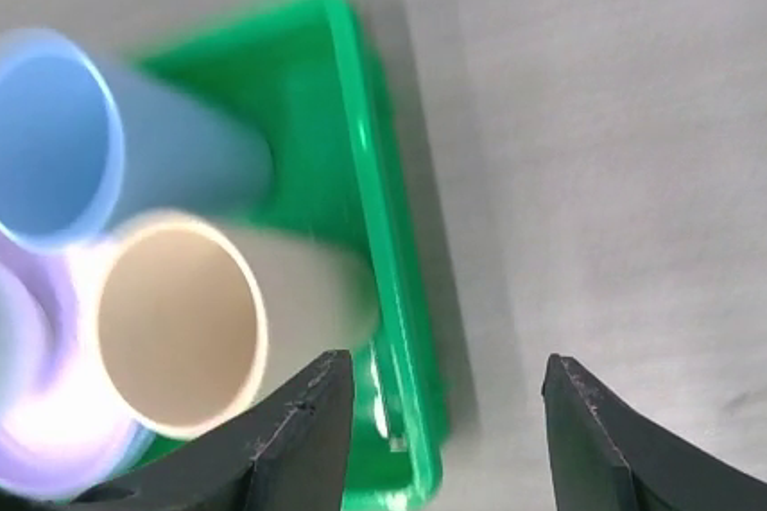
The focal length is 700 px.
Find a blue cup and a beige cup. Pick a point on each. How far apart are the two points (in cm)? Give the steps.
Blue cup: pixel (76, 142), depth ≈ 33.3 cm
Beige cup: pixel (212, 312), depth ≈ 32.2 cm
Gap in the image plane ≈ 10.6 cm
Depth gap = 33.3 − 32.2 = 1.1 cm
Straight-line distance = √(gap in the image plane² + depth gap²) = √(10.6² + 1.1²) = 10.7 cm
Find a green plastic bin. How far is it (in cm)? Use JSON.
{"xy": [291, 67], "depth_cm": 39.6}
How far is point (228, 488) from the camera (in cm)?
7.7
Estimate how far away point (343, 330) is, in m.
0.330
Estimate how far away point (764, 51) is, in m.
0.320
